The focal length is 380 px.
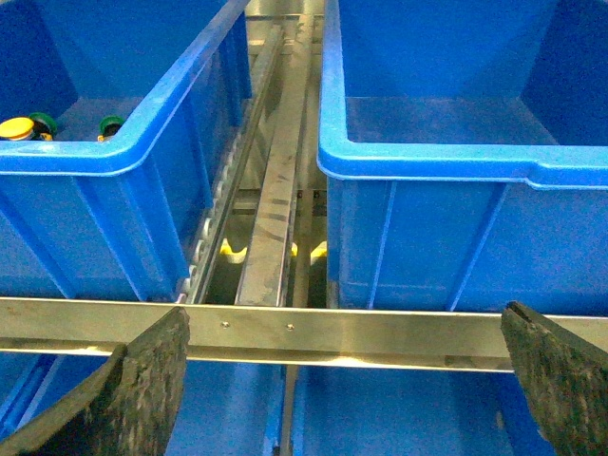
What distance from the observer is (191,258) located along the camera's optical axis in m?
0.365

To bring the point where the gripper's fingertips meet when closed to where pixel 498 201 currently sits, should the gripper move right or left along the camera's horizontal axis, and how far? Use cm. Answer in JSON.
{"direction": "right", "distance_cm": 10.6}

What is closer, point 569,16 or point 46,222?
point 46,222

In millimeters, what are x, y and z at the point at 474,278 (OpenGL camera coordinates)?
(130, -34, -285)

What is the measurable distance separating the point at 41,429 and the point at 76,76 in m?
0.725

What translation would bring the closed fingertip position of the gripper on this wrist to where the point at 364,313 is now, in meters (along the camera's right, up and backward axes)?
(0.037, -0.038, -0.176)

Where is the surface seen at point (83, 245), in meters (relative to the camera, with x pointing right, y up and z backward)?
(-0.166, -0.009, -0.286)

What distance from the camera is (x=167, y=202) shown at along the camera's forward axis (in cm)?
29.3

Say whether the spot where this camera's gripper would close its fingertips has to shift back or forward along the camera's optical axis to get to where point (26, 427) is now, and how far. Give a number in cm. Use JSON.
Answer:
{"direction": "back", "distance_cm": 3.9}

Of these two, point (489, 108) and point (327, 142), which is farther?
point (489, 108)

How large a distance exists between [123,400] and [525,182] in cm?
21.1

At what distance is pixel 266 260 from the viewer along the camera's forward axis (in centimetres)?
35.3

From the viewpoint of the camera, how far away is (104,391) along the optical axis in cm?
6.9

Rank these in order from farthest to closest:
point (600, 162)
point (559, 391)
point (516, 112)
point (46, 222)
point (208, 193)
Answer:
point (516, 112) → point (208, 193) → point (46, 222) → point (600, 162) → point (559, 391)

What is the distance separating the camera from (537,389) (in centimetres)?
8.8

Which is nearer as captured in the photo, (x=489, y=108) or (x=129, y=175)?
(x=129, y=175)

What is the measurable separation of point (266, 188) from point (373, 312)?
0.220 metres

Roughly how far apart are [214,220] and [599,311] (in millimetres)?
360

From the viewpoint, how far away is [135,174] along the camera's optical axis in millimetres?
246

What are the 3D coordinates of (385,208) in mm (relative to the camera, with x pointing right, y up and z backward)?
(52, 15, -236)

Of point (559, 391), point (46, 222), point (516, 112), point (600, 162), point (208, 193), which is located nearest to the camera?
point (559, 391)

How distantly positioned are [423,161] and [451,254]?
3.66 inches

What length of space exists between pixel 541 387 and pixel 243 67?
1.864ft

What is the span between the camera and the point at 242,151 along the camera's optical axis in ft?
1.652

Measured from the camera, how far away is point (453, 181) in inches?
8.54

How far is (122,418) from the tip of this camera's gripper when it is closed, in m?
0.054

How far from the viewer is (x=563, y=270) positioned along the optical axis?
0.269 meters
